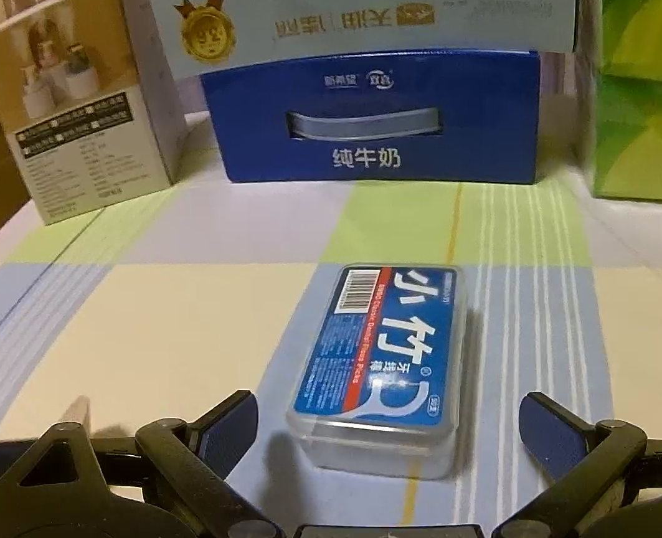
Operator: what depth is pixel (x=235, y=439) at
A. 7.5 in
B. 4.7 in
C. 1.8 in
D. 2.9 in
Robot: B
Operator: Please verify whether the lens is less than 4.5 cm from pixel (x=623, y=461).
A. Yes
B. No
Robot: B
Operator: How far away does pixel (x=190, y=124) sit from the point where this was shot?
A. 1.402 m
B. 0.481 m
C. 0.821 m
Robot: B
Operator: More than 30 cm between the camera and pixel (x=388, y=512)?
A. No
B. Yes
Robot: A
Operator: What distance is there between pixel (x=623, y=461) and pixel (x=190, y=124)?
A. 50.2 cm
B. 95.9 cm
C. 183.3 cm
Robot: A
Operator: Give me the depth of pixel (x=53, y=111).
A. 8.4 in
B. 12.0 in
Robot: B
